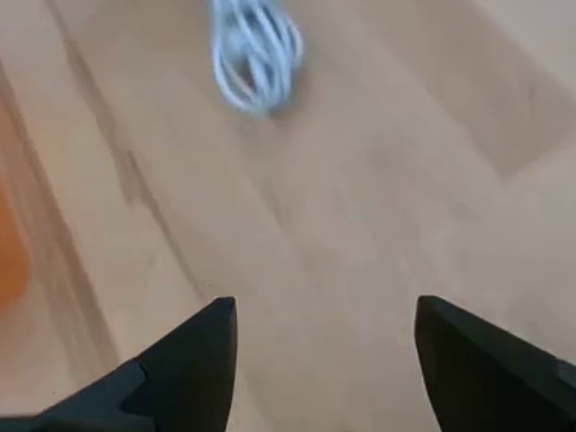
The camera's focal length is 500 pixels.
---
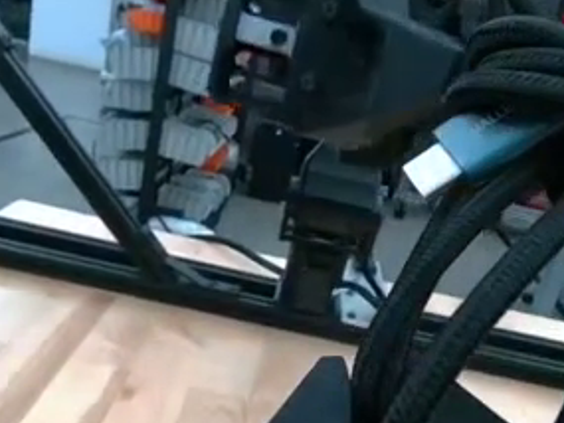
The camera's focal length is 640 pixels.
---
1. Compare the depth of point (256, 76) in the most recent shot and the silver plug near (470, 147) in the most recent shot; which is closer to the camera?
The silver plug near (470, 147) in the most recent shot.
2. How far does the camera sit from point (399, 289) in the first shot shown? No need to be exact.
20 centimeters.
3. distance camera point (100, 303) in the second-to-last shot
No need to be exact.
23 centimeters.
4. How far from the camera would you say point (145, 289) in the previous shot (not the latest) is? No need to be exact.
23 centimeters.
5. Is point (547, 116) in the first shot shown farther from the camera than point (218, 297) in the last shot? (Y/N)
N.
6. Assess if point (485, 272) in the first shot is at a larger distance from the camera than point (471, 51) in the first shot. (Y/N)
N.
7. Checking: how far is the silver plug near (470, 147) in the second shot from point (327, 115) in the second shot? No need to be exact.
13 centimeters.
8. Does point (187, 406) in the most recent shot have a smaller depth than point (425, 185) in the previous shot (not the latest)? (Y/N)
N.
